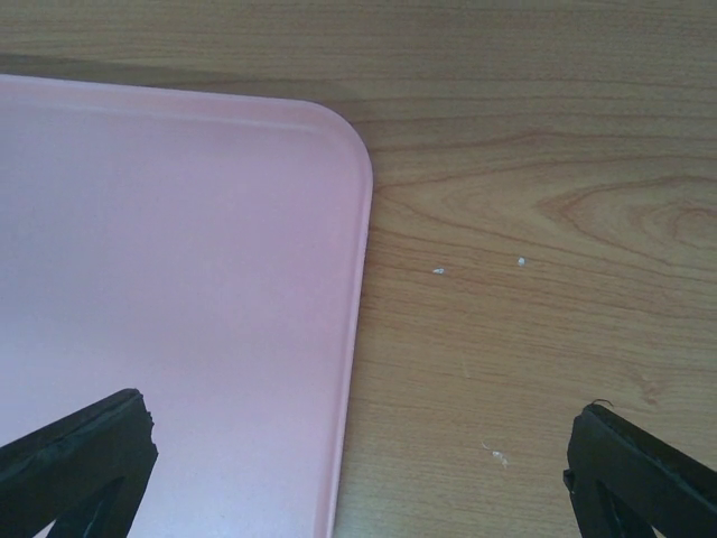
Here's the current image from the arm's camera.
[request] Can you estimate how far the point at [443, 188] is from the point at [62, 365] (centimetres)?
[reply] 19.1 centimetres
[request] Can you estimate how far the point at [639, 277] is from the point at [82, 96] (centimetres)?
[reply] 25.8 centimetres
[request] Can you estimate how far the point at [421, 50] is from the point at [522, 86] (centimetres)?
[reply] 4.7 centimetres
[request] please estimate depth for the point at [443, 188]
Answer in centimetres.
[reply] 19.2 centimetres
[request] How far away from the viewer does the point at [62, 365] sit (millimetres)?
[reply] 200 millimetres
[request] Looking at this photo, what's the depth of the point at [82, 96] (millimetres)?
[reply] 195 millimetres
